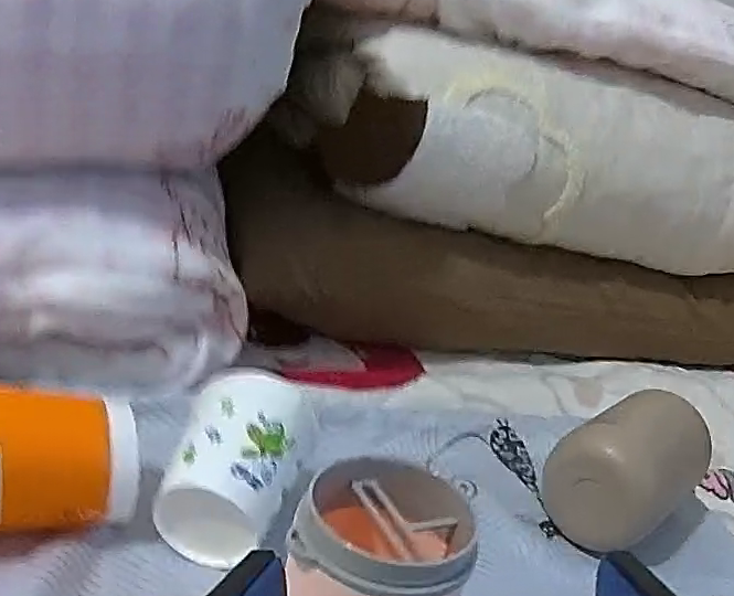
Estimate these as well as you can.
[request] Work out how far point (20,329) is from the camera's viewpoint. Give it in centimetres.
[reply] 45.9 centimetres.
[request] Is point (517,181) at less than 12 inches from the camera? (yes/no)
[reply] No.
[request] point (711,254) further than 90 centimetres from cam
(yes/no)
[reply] No.
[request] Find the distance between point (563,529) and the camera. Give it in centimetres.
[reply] 46.3 centimetres.
